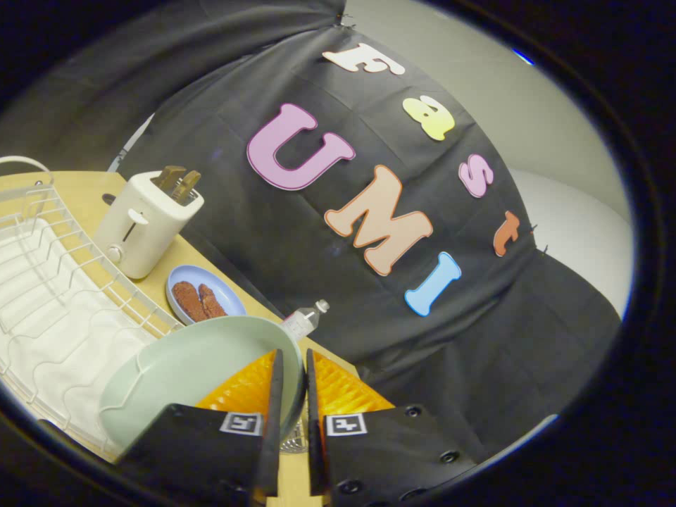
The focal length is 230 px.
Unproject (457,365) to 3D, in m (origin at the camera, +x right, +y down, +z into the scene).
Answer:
(0.612, 0.604, 0.888)

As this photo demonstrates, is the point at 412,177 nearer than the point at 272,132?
No

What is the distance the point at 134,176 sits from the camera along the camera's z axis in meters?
0.236

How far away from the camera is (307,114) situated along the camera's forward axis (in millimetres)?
639

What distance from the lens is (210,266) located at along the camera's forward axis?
551 mm

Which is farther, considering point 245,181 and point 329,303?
point 329,303

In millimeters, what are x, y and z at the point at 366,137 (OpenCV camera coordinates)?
(115, -459, 706)

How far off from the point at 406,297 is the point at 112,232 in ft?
3.020

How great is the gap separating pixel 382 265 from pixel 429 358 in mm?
667

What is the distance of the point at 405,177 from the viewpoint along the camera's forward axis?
76.8 centimetres

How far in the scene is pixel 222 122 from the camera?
0.575 metres

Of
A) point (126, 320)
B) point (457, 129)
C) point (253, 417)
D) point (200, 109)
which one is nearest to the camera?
point (253, 417)

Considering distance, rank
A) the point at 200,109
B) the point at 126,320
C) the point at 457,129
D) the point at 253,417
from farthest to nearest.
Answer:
1. the point at 457,129
2. the point at 200,109
3. the point at 126,320
4. the point at 253,417

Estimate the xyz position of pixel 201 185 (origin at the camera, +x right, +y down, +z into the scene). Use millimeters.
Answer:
(-422, -257, 612)

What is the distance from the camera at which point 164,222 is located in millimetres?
268

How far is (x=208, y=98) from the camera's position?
53.3 cm

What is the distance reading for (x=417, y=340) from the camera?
931mm

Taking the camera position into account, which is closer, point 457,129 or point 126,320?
point 126,320

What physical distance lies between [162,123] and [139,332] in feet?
2.657

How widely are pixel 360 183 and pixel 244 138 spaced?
0.415 meters

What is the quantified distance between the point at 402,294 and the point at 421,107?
89.8 cm

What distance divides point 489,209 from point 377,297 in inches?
28.12

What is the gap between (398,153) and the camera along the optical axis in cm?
74.5
